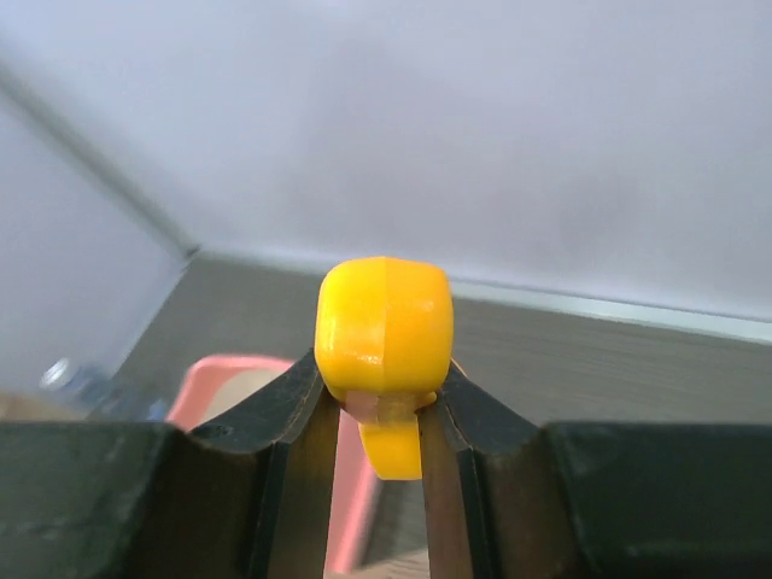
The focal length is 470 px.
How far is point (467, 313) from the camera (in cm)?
66.0
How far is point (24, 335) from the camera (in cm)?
80.4
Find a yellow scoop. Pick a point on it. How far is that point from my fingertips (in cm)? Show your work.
Where the fingertips would meet: at (378, 346), depth ≈ 14.9 cm
Yellow scoop: at (384, 314), depth ≈ 8.2 cm
Ahead = object depth - fingertip depth = 8.2 - 14.9 = -6.7 cm
Right of the fingertips ≈ 0.2 cm
Down from the fingertips ≈ -1.4 cm
Total distance = √(ahead² + right² + down²) = √((-6.7)² + 0.2² + (-1.4)²) = 6.8 cm
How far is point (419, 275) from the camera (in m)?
0.09
